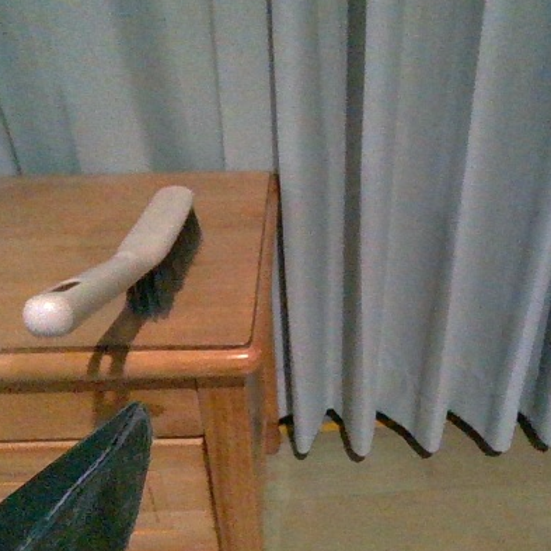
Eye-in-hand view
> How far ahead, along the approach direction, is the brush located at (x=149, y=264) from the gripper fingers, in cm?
30.0
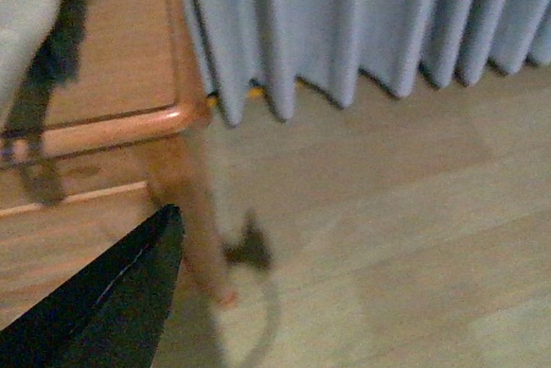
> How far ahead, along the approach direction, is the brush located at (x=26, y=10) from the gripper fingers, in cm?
23.7
